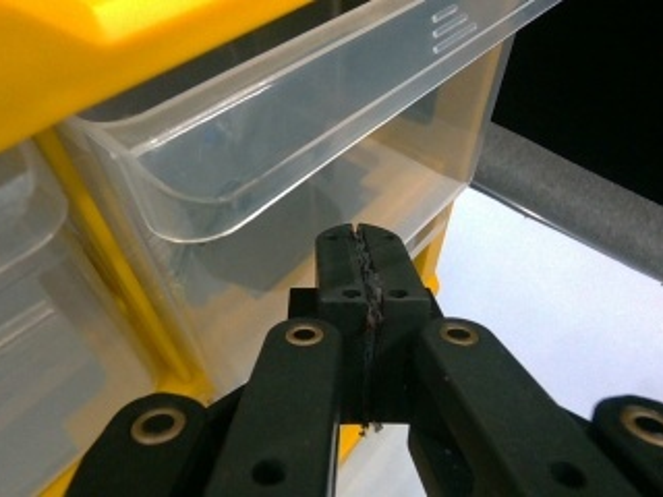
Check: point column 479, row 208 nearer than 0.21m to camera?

No.

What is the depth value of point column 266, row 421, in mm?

Approximately 56mm.

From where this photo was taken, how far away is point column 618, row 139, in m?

1.139m.

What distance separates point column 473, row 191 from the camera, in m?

Around 0.471m.

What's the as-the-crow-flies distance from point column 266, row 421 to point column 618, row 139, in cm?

approx 133.2cm

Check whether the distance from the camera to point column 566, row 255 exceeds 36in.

No.

